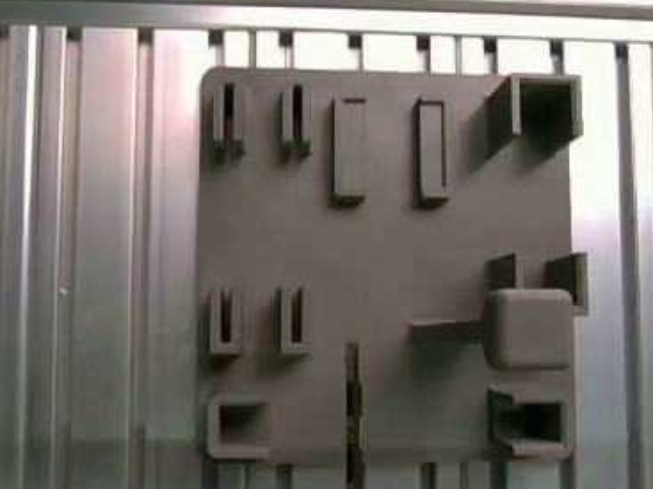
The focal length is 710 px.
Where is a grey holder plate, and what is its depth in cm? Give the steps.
Location: (386, 212)
Opposite edges: (198, 266), (584, 266)
Apparent size = 584 − 198 = 386 px
Actual size ≈ 20.2 cm
Depth = focal length × actual size / apparent size = 710 × 20.2 / 386 = 37.2 cm
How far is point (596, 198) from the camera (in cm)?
40.6
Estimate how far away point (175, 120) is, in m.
0.39
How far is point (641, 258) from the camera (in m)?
0.41
